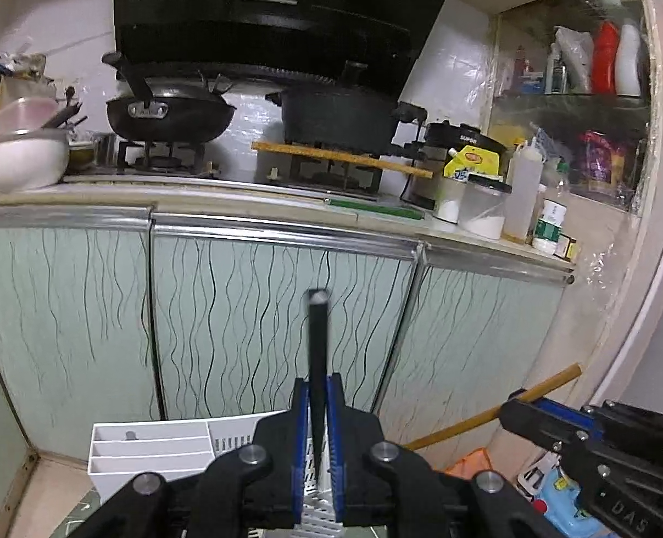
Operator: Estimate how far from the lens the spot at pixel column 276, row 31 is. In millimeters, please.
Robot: 776
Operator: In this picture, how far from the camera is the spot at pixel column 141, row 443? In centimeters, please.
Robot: 20.8
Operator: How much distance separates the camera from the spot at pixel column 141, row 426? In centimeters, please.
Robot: 22.6
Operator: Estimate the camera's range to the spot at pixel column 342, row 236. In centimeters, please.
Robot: 54.5
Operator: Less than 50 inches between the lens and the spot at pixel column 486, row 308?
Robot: yes
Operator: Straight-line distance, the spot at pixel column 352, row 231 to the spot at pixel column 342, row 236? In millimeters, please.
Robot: 19
